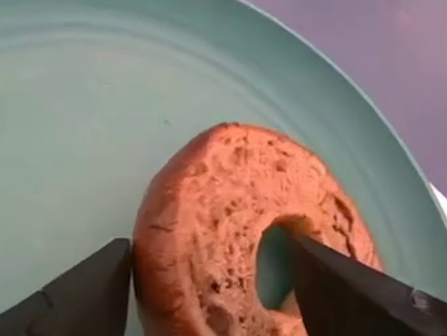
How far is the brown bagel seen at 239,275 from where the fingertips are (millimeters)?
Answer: I'd put it at 11 millimeters.
